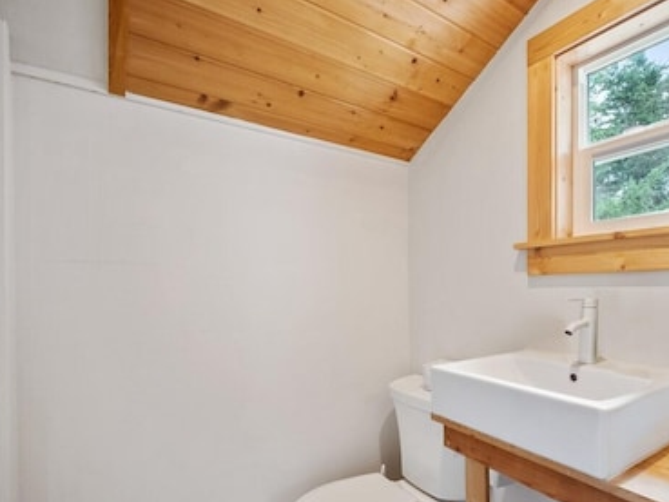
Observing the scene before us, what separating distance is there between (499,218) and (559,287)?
0.34 meters

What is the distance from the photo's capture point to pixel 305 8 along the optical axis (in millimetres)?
1317

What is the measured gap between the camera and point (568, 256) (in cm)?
119

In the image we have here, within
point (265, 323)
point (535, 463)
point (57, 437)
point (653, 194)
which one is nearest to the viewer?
point (535, 463)

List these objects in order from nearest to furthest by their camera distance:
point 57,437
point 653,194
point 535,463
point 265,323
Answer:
1. point 535,463
2. point 653,194
3. point 57,437
4. point 265,323

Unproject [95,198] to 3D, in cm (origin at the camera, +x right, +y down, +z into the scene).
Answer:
(-70, -15, 139)

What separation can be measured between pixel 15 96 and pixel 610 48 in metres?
1.73

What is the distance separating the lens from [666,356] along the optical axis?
36.9 inches

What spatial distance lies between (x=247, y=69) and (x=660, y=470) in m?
1.55

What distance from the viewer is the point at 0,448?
1147 mm

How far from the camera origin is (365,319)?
178 centimetres

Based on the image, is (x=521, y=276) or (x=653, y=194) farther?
(x=521, y=276)

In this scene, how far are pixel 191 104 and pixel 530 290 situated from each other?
4.32 feet

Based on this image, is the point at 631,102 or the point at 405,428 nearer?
the point at 631,102

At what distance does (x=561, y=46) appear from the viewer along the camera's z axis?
4.14 feet

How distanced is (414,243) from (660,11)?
45.2 inches

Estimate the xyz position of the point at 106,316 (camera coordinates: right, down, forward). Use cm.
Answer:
(-68, 21, 137)

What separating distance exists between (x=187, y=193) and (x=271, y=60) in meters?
0.52

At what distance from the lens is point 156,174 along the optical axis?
1.47 meters

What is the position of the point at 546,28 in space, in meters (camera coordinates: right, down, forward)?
(0.71, -0.73, 1.33)

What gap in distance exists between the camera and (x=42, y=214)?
4.38 ft

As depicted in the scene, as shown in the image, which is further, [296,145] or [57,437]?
[296,145]

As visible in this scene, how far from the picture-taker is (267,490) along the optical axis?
1.53m
